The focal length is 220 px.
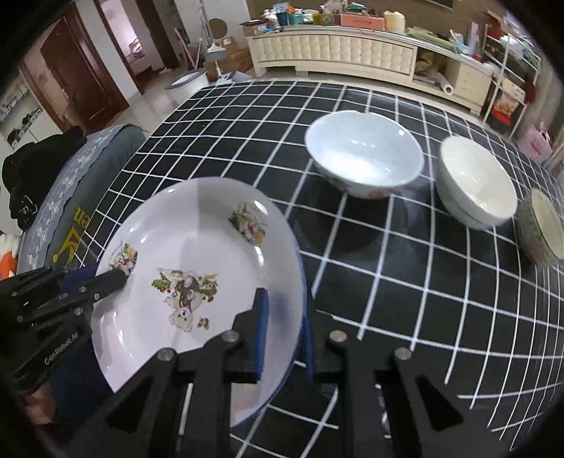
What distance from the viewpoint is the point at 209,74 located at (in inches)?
50.80

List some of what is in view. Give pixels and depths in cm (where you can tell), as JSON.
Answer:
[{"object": "greenish bowl", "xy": [545, 226]}, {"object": "white bowl", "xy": [476, 180]}, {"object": "pale blue bowl", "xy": [363, 155], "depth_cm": 21.8}]

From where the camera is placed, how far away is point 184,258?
15.7 centimetres

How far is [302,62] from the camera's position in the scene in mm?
1128

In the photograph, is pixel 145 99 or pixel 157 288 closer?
pixel 157 288

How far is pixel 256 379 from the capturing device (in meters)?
0.064

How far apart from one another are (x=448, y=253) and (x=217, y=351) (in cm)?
22.0

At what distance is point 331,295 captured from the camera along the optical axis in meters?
0.177

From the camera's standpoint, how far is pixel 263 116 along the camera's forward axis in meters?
0.309

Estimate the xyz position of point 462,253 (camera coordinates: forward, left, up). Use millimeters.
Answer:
(168, -190, -15)

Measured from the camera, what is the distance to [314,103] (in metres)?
0.309

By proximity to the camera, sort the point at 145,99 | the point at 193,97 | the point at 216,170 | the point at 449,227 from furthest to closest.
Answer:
the point at 145,99, the point at 193,97, the point at 216,170, the point at 449,227

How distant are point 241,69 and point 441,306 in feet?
6.489

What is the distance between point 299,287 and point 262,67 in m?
1.768

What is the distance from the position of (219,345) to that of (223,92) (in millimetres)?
498

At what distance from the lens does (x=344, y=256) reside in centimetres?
19.1

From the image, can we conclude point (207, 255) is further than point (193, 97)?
No

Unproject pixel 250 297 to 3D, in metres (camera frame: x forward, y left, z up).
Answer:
(0.133, 0.021, -0.037)
